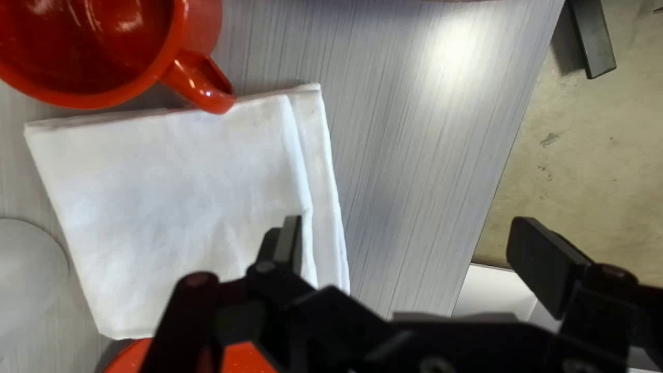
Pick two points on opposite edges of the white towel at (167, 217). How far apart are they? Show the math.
True span ≈ 16.6 cm
Opposite edges: (64, 233), (337, 192)
Apparent span = √((337 − 64)² + (233 − 192)²) = 276 px
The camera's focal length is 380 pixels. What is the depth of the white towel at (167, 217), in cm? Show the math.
Depth = focal length × true span / apparent span = 380 × 16.6 / 276 = 22.9 cm
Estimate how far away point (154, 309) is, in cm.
24.8
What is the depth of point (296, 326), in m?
0.10
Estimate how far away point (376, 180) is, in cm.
24.3
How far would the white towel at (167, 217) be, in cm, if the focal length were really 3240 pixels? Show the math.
Depth = focal length × true span / apparent span = 3240 × 16.6 / 276 = 194.9 cm
